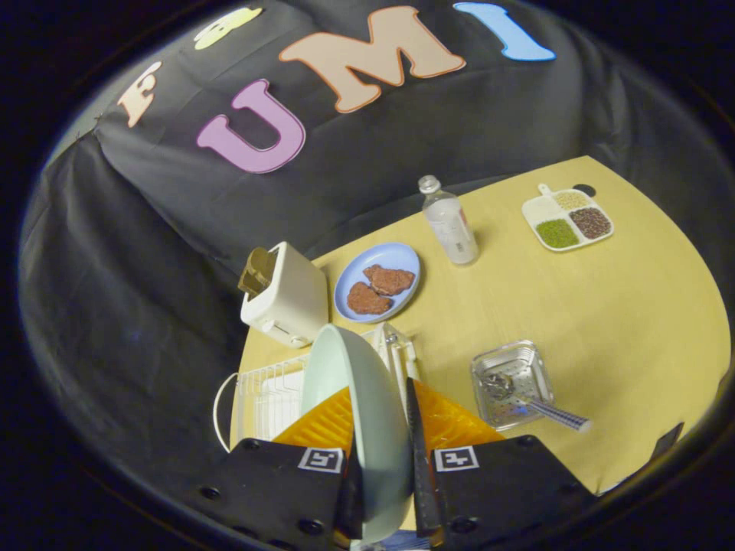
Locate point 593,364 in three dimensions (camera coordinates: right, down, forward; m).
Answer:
(0.289, 0.131, 0.203)

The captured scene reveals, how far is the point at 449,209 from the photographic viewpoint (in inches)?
13.93

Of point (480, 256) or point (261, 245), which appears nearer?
point (480, 256)

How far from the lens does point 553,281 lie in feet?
1.030

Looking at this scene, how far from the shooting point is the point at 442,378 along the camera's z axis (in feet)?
1.062

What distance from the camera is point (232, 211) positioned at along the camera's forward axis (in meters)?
0.810

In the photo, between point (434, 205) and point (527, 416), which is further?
point (434, 205)

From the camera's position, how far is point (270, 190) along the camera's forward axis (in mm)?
752

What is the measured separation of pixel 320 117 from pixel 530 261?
0.643 meters

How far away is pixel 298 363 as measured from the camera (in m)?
0.486

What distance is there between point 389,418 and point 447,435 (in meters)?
0.025

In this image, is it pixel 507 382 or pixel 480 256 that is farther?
pixel 480 256

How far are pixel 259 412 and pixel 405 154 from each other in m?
0.833

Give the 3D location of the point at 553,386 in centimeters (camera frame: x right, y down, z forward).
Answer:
(23.3, 16.1, 22.2)

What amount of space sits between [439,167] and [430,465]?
73.8 centimetres

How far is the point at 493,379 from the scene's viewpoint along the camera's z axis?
0.255 meters

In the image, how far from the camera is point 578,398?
0.621 feet

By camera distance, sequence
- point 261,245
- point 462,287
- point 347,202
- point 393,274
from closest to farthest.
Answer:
point 462,287 < point 393,274 < point 347,202 < point 261,245

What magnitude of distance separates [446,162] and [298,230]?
57.2 cm

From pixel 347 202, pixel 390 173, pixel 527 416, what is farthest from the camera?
pixel 347 202

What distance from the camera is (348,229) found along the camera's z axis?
34.49 inches

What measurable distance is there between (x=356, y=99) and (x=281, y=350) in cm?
75.7

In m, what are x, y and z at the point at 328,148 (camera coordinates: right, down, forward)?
(-0.121, -0.415, 0.624)
